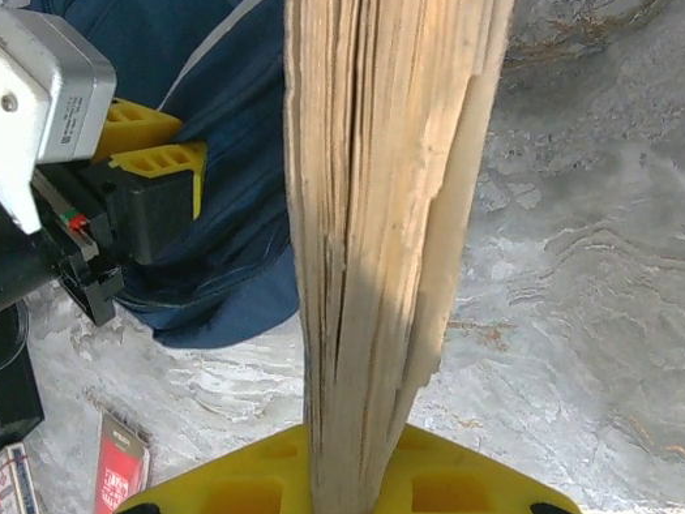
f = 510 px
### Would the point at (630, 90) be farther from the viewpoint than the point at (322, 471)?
Yes

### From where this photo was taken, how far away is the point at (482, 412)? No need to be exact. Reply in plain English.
The z-distance from the camera to the point at (482, 412) is 0.26 m.

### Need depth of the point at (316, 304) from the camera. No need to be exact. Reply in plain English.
The distance from the camera to the point at (316, 304) is 0.06 m.

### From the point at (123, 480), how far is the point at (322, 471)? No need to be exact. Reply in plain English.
The segment joining the point at (123, 480) and the point at (322, 471) has a length of 0.46 m.

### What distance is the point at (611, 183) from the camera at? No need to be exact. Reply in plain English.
Seen from the camera, the point at (611, 183) lies at a depth of 0.22 m.

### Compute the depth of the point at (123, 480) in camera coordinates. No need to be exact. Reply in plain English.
In this image, the depth of the point at (123, 480) is roughly 0.45 m.

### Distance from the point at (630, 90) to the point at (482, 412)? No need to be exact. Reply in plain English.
The vector from the point at (482, 412) to the point at (630, 90) has a length of 0.16 m.

